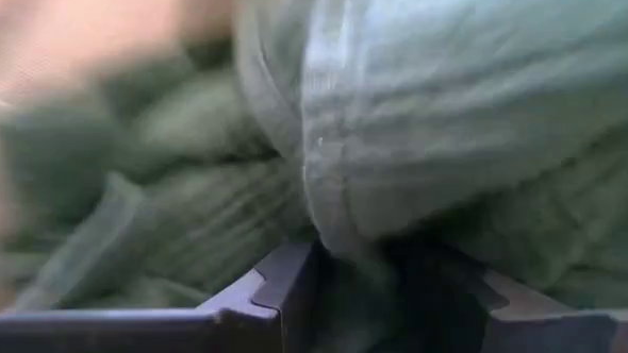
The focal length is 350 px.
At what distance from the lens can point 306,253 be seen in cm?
8.3

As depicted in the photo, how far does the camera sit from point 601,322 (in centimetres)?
3.6

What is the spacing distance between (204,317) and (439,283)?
5.7cm

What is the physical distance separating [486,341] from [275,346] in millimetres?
36

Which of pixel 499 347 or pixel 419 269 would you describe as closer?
pixel 499 347

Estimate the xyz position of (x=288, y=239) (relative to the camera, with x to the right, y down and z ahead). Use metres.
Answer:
(-0.007, 0.018, 0.095)

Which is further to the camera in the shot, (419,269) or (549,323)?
(419,269)

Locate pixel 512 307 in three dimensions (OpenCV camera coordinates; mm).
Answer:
(34, 22, 56)

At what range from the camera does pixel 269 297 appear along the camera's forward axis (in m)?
0.062

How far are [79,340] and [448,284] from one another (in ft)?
0.207

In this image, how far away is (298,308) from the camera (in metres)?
0.072

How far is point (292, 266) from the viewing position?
0.075 m

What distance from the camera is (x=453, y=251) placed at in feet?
0.269

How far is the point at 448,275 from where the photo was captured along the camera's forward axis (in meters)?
0.071

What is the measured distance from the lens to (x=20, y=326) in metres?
0.036

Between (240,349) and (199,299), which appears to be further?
(199,299)
